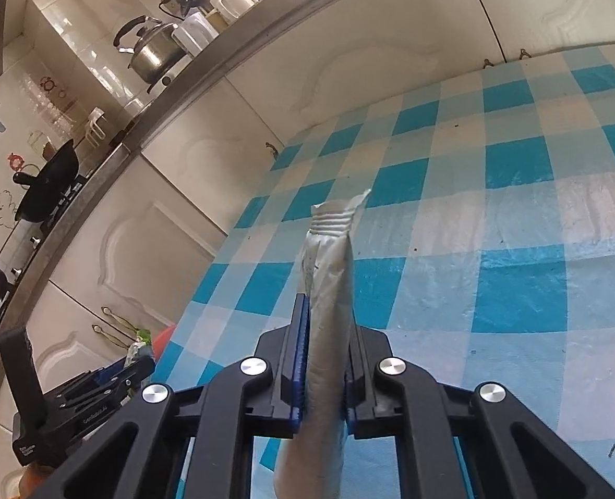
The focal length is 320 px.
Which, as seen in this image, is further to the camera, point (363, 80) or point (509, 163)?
point (363, 80)

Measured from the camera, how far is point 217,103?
0.532m

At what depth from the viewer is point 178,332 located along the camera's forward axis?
0.351 m

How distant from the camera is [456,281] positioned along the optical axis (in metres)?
0.184

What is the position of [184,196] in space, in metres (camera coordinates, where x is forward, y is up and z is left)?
(0.861, 0.147, 0.352)

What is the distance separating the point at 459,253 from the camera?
0.195 m

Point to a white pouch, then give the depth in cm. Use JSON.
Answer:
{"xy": [326, 337], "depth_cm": 9.1}

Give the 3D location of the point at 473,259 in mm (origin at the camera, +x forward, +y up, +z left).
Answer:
(186, -8, -105)

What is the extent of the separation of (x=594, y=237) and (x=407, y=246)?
134 mm

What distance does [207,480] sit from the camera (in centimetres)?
4.5

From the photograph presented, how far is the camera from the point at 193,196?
33.10 inches

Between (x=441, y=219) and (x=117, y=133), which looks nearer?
(x=441, y=219)

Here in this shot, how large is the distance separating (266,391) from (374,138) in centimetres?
33.9

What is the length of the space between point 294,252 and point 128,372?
0.204m

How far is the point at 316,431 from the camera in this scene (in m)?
0.082

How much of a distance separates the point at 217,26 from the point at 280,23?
33.0 cm

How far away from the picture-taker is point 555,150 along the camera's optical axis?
184 millimetres

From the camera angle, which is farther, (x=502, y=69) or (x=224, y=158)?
(x=224, y=158)
